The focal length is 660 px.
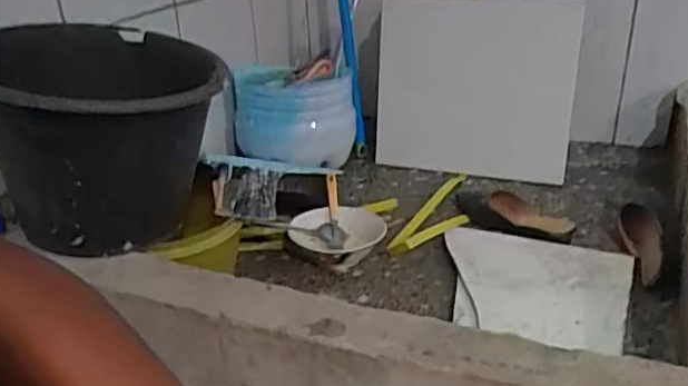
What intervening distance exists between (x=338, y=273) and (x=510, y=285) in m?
0.262

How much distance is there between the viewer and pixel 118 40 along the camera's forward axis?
89.5 cm

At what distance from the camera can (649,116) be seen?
54.26 inches

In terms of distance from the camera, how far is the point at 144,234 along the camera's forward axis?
82.1 centimetres

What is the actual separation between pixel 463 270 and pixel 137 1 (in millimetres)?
668

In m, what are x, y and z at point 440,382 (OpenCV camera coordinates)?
(0.097, 0.191, 0.646)

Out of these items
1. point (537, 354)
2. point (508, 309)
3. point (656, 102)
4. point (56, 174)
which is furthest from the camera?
point (656, 102)

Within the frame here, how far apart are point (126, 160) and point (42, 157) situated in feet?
0.275

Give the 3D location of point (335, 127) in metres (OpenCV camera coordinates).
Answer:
(-0.014, -0.121, 1.230)

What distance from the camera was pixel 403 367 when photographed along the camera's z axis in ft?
2.156

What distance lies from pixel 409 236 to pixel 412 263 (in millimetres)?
73

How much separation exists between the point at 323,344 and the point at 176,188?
0.276m

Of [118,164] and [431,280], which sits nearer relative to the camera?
[118,164]

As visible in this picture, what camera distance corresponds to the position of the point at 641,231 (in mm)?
1029

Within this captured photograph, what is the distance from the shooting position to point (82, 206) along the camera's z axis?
77.4 centimetres

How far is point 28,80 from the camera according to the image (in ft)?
2.310

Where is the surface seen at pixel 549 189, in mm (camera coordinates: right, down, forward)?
(409, -7, 1278)

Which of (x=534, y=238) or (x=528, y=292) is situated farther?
(x=534, y=238)

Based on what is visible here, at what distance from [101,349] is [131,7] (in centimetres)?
83.8

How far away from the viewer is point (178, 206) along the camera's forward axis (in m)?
0.825

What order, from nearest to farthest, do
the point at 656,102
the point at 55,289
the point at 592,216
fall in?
the point at 55,289 → the point at 592,216 → the point at 656,102

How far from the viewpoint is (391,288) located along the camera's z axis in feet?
3.186

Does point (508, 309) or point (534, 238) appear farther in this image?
point (534, 238)
